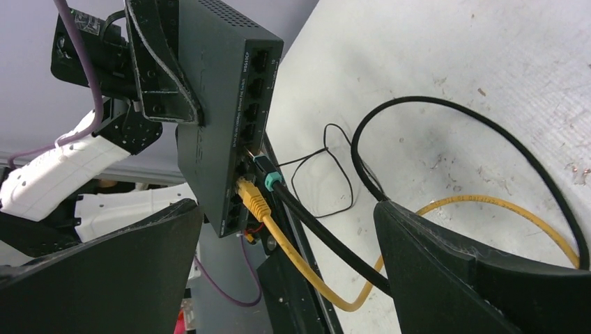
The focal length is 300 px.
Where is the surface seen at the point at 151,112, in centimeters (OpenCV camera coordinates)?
(-12.4, -4.8, 26.4)

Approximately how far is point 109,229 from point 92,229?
24 millimetres

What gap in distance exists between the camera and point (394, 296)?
0.399 ft

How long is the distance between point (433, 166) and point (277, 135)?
0.359 m

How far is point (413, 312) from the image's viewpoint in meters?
0.104

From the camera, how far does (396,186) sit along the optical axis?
0.411 metres

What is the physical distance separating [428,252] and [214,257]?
2.620 ft

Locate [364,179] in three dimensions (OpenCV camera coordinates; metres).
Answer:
(0.107, 0.019, 0.453)

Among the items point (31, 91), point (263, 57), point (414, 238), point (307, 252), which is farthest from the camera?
point (31, 91)

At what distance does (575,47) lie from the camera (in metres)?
0.280

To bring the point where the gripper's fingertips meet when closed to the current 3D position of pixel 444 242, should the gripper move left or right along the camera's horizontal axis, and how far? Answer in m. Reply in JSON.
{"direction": "right", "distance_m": 0.048}

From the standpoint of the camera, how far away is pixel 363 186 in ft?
1.492

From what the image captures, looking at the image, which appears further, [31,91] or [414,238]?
[31,91]

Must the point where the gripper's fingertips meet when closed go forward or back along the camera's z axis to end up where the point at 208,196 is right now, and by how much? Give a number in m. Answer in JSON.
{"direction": "forward", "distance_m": 0.096}

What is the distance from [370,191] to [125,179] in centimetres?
66.5

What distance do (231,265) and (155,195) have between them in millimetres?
299

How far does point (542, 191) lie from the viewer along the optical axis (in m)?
0.285

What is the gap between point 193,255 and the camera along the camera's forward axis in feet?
0.448

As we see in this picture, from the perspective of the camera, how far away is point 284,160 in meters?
0.624

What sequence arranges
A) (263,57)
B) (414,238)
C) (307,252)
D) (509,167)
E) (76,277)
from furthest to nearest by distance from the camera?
(307,252) → (509,167) → (263,57) → (414,238) → (76,277)

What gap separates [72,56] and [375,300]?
0.454m

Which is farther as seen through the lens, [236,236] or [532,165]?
[236,236]

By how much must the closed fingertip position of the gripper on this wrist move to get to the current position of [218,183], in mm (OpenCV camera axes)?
(-51, -6, 71)

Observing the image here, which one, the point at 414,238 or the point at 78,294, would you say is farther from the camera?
the point at 414,238

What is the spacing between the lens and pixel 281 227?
578mm

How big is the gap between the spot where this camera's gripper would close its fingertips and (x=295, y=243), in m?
0.419

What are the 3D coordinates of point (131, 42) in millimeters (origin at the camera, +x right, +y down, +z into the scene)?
(-133, -102, 246)
